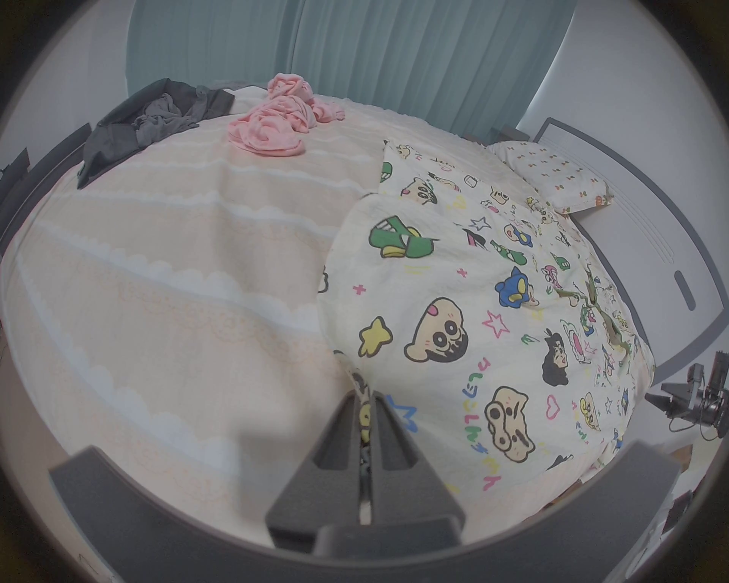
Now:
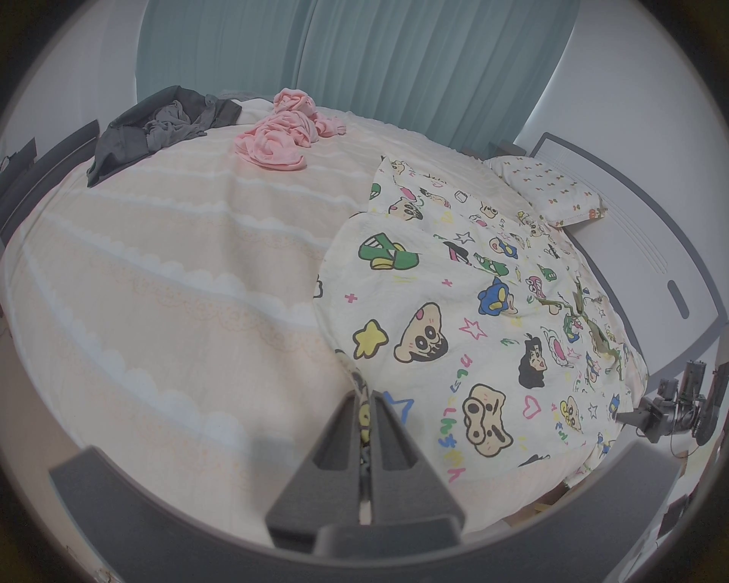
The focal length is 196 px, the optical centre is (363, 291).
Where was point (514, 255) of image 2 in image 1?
[528, 243]
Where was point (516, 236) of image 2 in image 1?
[528, 223]
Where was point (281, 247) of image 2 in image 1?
[281, 238]
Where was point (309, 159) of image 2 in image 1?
[308, 144]
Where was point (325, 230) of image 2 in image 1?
[329, 217]
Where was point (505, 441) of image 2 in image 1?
[529, 445]
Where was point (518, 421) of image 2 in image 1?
[542, 423]
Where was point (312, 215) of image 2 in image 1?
[314, 202]
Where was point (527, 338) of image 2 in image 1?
[547, 335]
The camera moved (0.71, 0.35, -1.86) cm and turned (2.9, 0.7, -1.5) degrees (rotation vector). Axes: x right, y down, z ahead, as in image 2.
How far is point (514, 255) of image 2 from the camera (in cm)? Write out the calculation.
In image 1: (528, 243)
Lens distortion: too large to triangulate
Depth by eye ~ 25.3 cm
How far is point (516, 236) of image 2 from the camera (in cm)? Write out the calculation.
In image 1: (528, 223)
Lens distortion: too large to triangulate
Depth by eye ~ 31.5 cm
